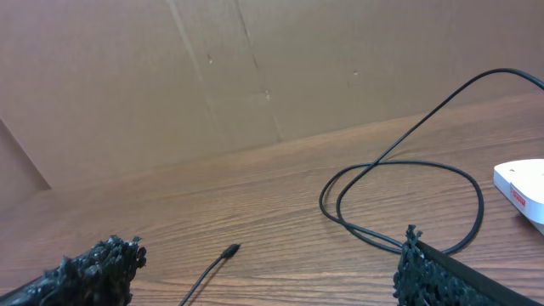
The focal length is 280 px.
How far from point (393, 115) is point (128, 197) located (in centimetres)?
63.2

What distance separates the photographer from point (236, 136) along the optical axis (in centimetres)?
68.4

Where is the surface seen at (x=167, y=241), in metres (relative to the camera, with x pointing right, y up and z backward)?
(-0.165, -0.147, -0.447)

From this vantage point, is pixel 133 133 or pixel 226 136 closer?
pixel 226 136

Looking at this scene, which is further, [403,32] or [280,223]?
[403,32]

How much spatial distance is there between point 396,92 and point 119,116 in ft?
2.23

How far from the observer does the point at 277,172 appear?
1.765ft

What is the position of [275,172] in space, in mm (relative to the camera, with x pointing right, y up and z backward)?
(12, -42, -537)

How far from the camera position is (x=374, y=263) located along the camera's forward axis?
0.29m

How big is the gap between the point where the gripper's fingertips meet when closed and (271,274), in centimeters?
25.3

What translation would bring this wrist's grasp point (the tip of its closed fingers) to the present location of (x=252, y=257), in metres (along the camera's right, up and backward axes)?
(-0.021, -0.102, -0.260)

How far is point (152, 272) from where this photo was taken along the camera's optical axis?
0.39m

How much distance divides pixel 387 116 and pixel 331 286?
415 mm

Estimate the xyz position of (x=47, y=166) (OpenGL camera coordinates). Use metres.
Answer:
(-0.710, -0.047, -0.873)

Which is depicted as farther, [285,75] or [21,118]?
[21,118]

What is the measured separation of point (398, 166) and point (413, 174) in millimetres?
34

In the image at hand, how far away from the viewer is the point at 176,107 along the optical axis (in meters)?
0.68

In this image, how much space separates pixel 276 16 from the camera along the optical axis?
545mm

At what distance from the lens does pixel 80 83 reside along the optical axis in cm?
70.8

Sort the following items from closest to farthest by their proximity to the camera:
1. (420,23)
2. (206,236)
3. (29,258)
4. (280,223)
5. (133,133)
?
1. (280,223)
2. (206,236)
3. (420,23)
4. (29,258)
5. (133,133)

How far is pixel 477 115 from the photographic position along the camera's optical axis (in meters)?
0.49

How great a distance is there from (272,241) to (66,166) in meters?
0.80

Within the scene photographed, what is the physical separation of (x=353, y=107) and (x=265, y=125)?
202 millimetres

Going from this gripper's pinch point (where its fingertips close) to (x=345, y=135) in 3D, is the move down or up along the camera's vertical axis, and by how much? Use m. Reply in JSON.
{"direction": "up", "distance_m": 0.069}

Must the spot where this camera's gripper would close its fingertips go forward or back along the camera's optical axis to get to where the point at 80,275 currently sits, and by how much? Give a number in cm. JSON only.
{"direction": "back", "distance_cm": 2.7}

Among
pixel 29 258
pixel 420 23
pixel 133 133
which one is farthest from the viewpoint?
pixel 133 133

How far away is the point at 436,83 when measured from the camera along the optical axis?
1.772 feet
